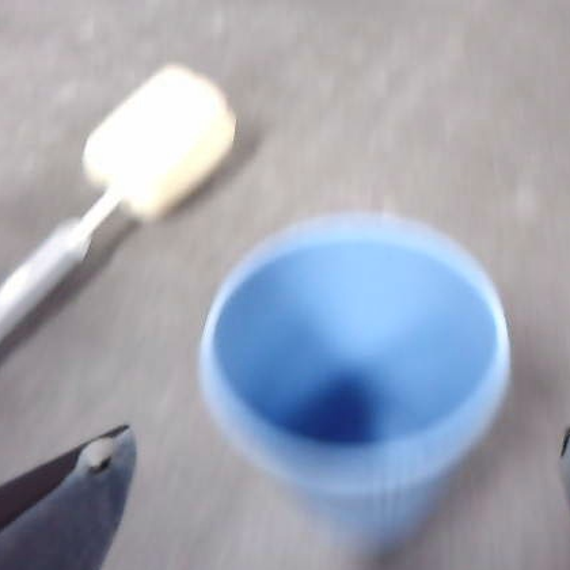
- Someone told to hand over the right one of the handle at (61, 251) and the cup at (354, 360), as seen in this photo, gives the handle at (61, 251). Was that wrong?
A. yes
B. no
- A. yes
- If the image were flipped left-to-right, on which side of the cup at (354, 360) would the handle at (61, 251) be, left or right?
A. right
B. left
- A. right
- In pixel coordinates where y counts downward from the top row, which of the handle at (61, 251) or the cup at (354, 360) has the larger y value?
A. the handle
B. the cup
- B. the cup
